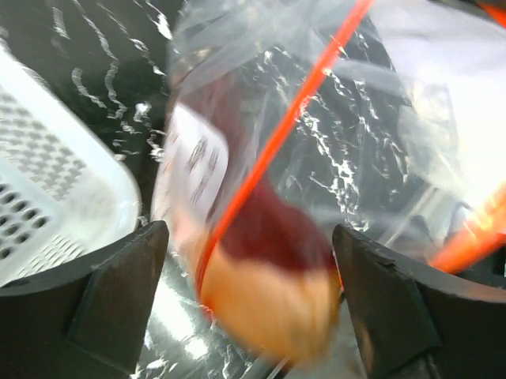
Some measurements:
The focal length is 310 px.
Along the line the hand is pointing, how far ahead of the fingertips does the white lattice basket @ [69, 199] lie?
about 0.064 metres
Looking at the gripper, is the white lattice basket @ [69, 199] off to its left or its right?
left
